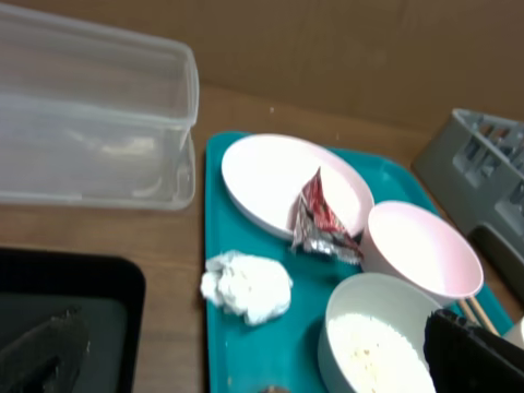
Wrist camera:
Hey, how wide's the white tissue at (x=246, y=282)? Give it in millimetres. 48mm
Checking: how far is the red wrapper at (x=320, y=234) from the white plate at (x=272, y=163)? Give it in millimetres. 168mm
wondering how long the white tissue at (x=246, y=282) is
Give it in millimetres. 73mm
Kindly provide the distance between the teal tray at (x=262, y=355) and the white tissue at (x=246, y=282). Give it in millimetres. 57mm
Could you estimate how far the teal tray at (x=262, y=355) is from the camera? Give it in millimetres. 271mm
